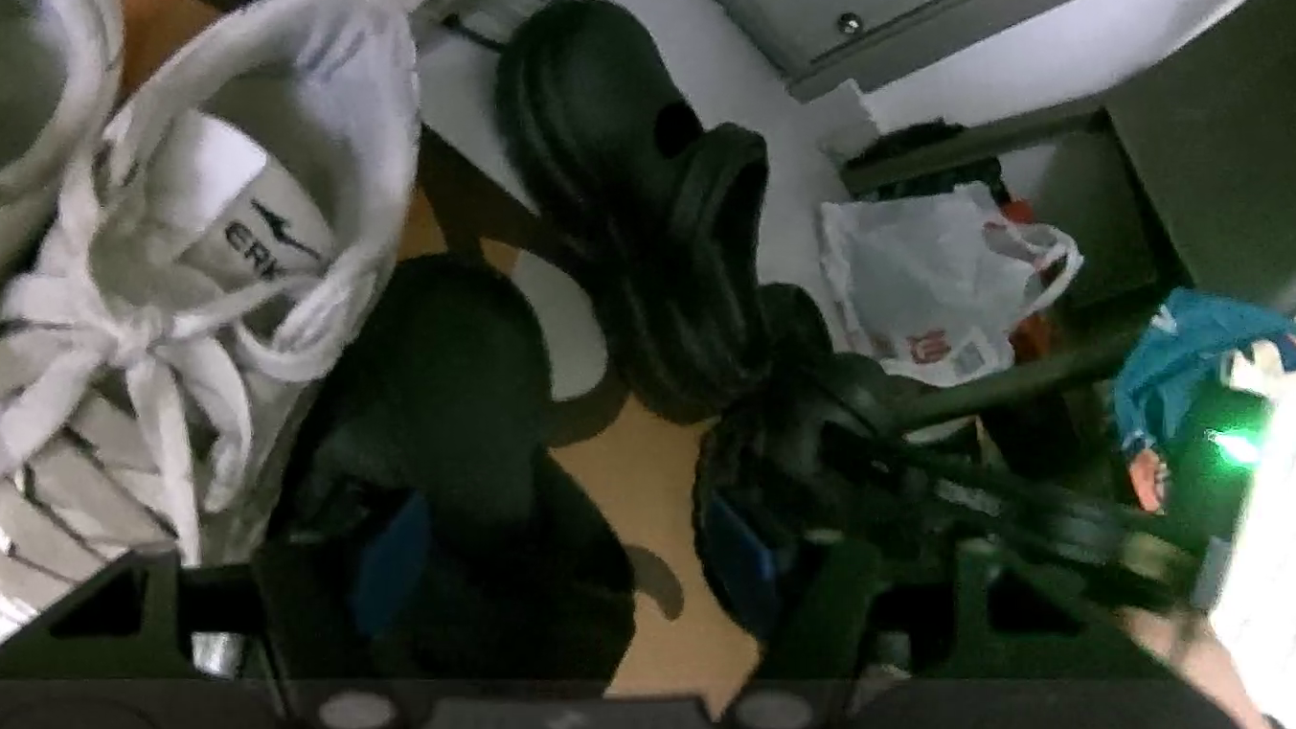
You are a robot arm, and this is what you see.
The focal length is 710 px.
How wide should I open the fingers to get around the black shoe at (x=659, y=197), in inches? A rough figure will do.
5 in
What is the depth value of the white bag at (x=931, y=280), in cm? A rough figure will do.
62 cm
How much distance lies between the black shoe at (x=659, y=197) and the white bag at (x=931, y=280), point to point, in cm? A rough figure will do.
41 cm
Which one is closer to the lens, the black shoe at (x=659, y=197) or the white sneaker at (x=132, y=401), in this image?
the white sneaker
